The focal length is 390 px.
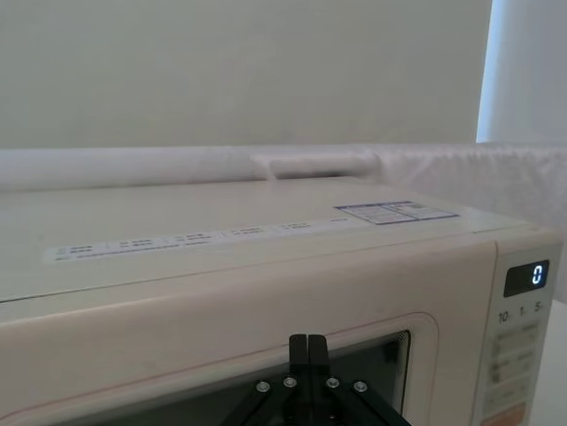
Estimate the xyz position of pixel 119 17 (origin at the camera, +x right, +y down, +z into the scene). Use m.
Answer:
(-0.210, -0.251, 0.491)

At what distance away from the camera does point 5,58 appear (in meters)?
0.447

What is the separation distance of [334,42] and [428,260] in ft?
1.660

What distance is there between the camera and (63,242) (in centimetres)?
23.7

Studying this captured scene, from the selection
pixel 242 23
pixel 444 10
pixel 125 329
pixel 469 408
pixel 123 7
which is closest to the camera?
pixel 125 329

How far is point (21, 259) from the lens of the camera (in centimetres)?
20.7

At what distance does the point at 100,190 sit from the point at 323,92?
402 millimetres

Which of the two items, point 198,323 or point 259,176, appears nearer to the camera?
point 198,323

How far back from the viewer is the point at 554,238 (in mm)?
302

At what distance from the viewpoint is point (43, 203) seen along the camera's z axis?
1.125 ft

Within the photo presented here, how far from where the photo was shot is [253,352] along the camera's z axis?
19.6cm

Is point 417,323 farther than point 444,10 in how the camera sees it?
No

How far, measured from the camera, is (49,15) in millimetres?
458

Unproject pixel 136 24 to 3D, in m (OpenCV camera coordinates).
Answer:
(-0.193, -0.247, 0.502)

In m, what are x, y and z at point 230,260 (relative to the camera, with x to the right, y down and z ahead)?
(-0.029, 0.026, 0.217)

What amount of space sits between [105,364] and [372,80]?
66.2 cm

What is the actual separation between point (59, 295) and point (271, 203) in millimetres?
221

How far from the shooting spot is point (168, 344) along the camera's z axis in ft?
0.567

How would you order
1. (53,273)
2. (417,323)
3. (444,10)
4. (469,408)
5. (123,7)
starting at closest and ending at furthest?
(53,273) → (417,323) → (469,408) → (123,7) → (444,10)

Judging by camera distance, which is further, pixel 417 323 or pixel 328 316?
pixel 417 323

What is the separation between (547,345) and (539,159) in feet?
1.190

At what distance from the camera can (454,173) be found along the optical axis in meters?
0.663

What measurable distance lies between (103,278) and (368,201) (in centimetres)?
26.6
